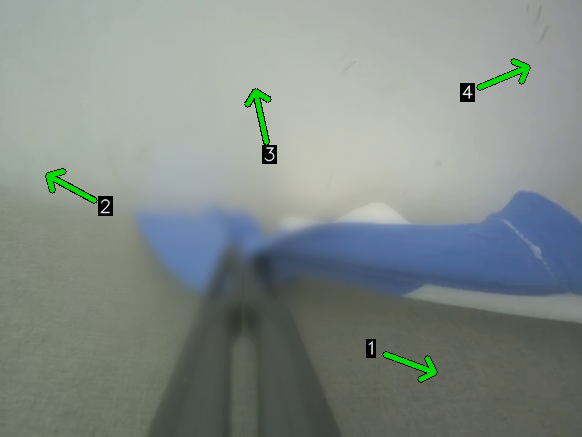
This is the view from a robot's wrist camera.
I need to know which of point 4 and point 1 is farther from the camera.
point 4

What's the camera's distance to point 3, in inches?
11.6

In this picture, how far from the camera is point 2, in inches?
13.0

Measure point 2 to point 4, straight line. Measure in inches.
20.9

